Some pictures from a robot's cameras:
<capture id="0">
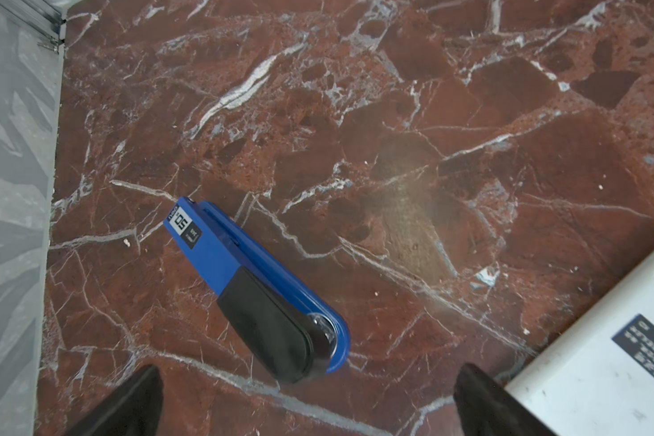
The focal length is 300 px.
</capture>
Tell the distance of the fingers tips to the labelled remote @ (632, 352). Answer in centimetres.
16.6 centimeters.
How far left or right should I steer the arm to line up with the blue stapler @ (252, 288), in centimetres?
Left by 2.9 centimeters.
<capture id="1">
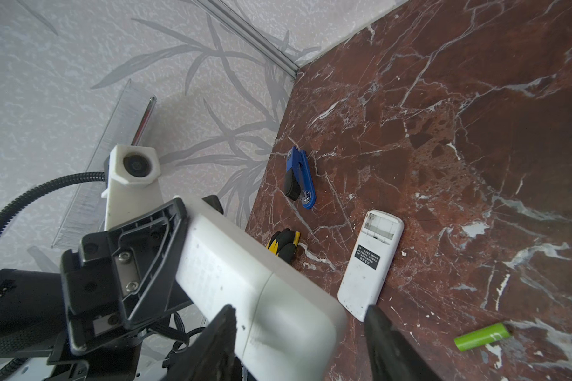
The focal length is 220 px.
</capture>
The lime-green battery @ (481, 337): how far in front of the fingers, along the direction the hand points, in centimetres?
5.2 centimeters.
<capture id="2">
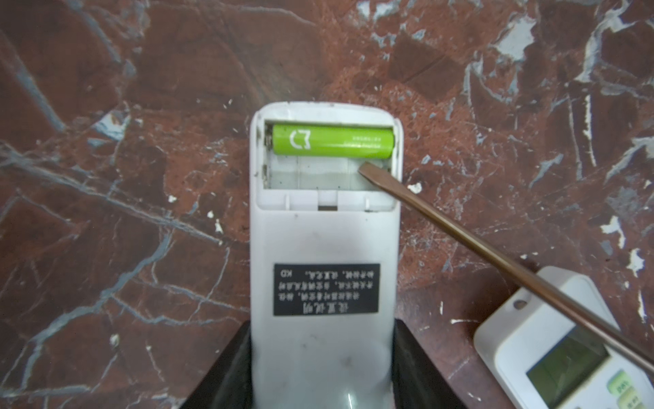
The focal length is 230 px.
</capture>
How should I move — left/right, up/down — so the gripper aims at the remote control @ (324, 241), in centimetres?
Right by 0.0 centimeters and up by 4.3 centimeters.
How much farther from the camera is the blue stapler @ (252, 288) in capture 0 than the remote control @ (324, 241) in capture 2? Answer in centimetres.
8.6 centimeters.
